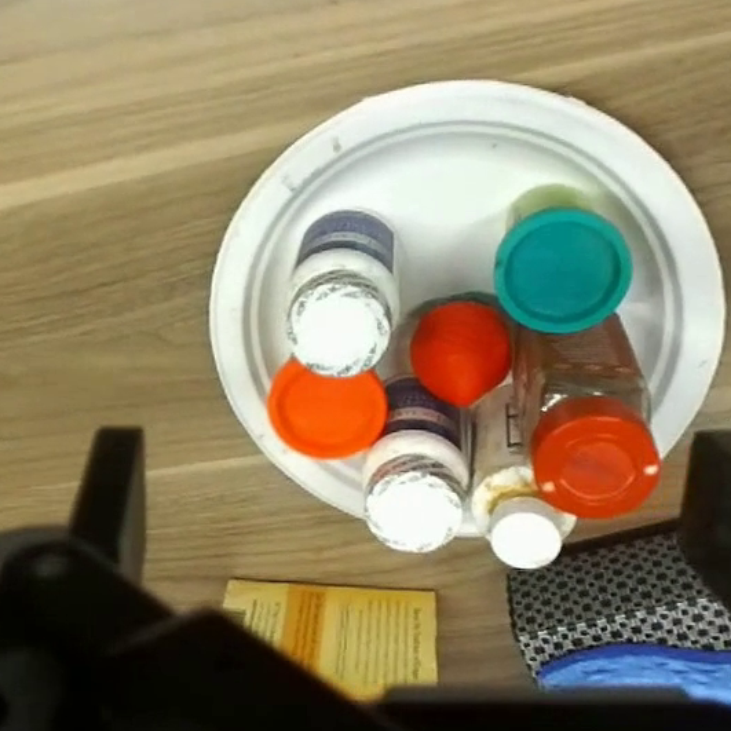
Is the white bottle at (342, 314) narrow enough to fit in a gripper that opens to 29 millimetres?
no
can you tell me if the white bottle is down or up from the plate at (439, 149) in the picture?
down
